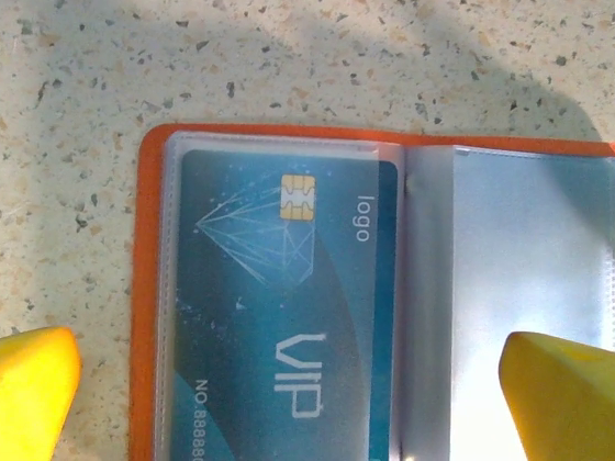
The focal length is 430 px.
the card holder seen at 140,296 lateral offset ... Left: 1.5 inches
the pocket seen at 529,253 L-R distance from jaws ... Right: 2.6 inches
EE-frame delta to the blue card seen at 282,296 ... Left: 0.1 inches / up: 0.1 inches / forward: 0.6 inches
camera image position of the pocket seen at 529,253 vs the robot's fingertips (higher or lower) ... Higher
